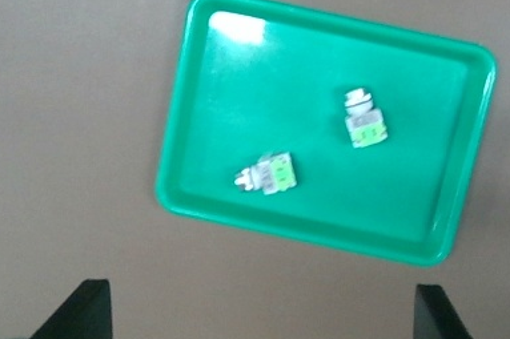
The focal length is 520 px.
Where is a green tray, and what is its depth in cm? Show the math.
Position in the image: (266, 73)
Opposite edges: (172, 96), (473, 160)
Span in pixels = √((473 − 172)² + (160 − 96)²) = 308 px
Real span ≈ 33.9 cm
Distance = focal length × real span / span in pixels = 520 × 33.9 / 308 = 57.2 cm
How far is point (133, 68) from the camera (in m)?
0.584
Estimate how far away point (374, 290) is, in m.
0.613
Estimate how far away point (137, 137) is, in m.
0.595
